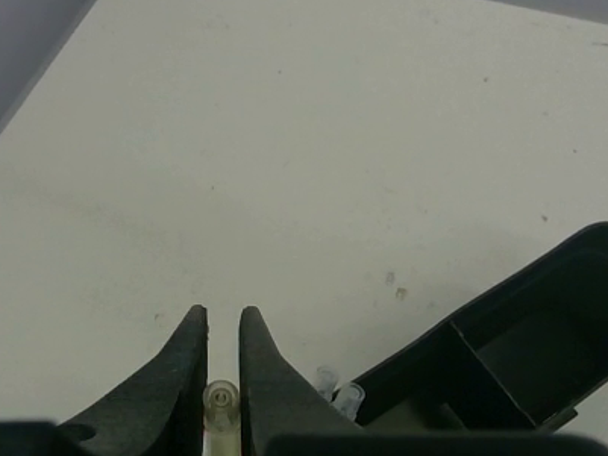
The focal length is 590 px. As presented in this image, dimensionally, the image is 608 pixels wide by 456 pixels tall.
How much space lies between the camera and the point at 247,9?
1.516 ft

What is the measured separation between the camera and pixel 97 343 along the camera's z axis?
338mm

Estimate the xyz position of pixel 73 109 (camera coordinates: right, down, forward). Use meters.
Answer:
(-0.170, -0.087, 0.425)

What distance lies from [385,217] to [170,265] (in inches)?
5.35

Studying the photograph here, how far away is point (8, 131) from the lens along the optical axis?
41.9 cm

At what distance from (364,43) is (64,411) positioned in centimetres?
32.0

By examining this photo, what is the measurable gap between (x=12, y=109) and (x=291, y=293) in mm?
272

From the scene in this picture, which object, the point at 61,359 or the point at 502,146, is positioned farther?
the point at 502,146

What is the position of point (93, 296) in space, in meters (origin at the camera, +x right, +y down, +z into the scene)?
(-0.130, 0.042, 0.353)

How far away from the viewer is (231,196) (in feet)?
1.253

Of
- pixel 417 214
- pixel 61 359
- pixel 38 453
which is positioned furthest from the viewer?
pixel 417 214

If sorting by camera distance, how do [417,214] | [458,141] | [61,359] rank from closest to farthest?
[61,359] → [417,214] → [458,141]

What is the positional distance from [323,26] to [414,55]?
72mm

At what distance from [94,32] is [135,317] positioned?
9.73 inches

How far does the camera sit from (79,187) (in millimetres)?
392

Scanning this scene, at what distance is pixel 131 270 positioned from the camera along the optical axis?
1.182 ft

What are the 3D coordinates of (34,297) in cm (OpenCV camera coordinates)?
(-16.9, 4.3, 35.4)

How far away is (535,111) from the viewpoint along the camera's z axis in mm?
401

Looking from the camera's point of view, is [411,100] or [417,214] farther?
[411,100]

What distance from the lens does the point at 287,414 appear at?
0.082 metres

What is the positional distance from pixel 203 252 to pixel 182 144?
85 millimetres

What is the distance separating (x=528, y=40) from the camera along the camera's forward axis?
43.1 cm

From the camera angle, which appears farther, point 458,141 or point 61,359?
point 458,141
